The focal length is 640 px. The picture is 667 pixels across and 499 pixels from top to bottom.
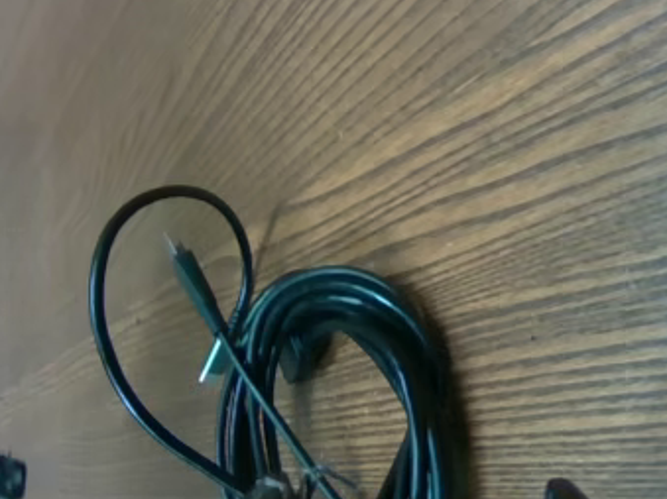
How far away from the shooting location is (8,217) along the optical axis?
30.49 inches

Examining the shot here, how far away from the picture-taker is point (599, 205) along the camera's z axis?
162 mm

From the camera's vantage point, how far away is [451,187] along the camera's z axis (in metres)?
0.208

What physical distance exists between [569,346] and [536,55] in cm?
8.5

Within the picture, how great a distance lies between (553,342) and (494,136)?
0.217 feet

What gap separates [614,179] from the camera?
0.521 ft

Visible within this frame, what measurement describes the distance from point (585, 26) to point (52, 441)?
58.3 centimetres

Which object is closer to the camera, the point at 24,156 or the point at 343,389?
the point at 343,389

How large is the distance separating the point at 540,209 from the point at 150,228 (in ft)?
0.982

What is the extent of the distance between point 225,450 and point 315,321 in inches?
2.81

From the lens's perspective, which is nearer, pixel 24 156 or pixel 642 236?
pixel 642 236

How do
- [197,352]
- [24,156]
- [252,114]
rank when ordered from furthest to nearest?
[24,156] → [197,352] → [252,114]

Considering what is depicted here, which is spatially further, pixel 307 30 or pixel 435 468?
pixel 307 30

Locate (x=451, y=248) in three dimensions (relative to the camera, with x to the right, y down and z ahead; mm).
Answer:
(39, 0, 207)

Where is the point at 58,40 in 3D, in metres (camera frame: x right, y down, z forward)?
(-0.245, -0.189, 0.628)

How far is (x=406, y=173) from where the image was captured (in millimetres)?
227

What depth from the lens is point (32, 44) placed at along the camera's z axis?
709mm

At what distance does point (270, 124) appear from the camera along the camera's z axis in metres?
0.306

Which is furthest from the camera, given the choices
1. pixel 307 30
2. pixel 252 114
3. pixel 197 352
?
pixel 197 352

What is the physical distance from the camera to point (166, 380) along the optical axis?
0.395m

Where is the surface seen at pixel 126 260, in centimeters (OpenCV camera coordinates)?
(-13.6, 0.8, 45.5)

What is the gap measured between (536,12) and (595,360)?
10.2 centimetres

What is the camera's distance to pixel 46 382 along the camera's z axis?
620mm
